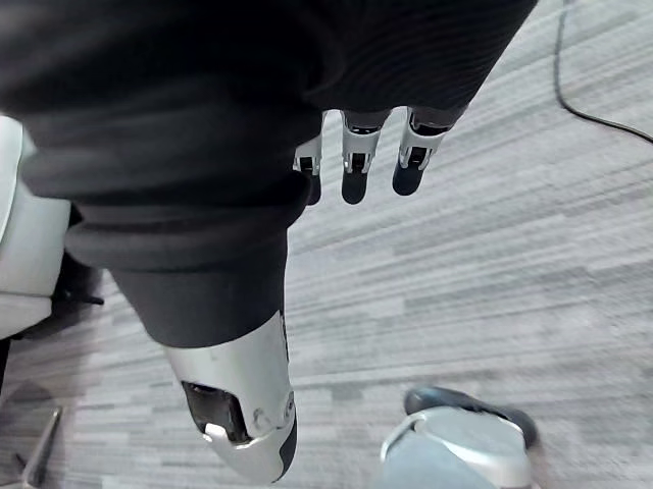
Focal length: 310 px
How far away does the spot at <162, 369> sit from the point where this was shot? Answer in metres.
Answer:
0.87 meters
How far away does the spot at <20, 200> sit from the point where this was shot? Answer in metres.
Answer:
0.87 meters
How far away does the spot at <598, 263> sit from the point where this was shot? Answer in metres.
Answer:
0.48 meters
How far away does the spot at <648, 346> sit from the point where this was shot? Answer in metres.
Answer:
0.43 meters
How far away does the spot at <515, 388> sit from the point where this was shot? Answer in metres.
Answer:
0.49 meters
